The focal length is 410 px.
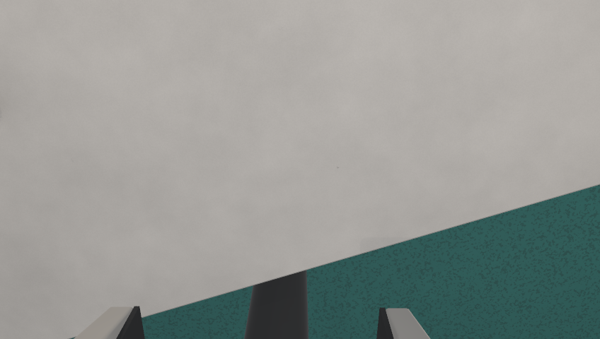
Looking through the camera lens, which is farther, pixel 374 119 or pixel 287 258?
pixel 287 258

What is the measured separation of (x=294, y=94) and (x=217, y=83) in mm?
49

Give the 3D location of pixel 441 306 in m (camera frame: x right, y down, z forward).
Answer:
(0.496, 0.478, 1.434)

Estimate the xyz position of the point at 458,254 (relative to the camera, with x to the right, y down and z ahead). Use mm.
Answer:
(526, 282, 1359)

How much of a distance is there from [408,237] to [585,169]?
0.419ft

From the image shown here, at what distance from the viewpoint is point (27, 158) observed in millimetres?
277

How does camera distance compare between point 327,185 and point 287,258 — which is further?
point 287,258

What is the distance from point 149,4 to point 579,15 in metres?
0.256

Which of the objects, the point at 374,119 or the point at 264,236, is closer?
the point at 374,119

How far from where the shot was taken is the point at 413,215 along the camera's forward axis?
29.3cm

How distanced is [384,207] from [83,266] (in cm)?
22.8

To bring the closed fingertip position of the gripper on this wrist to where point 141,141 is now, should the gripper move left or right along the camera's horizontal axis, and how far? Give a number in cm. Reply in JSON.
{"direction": "left", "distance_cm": 9.5}

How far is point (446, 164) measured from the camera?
0.279m

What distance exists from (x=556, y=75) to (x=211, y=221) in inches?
9.71

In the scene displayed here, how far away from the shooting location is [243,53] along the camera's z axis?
0.828ft

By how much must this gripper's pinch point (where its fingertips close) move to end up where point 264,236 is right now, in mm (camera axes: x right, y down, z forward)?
(-15, 4, 185)

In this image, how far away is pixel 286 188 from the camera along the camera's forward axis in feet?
0.935

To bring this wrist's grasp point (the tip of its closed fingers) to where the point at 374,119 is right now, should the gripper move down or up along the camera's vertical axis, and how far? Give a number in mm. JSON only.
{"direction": "up", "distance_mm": 77}

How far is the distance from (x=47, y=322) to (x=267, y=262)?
18.5 cm

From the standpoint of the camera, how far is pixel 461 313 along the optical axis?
1.445 meters

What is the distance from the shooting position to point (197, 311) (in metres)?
1.441

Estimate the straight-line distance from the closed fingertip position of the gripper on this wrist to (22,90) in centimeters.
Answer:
24.0

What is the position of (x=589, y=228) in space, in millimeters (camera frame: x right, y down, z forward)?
(933, 191, 1325)

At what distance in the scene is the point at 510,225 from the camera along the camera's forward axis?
4.333 feet

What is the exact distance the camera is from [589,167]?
0.280 metres
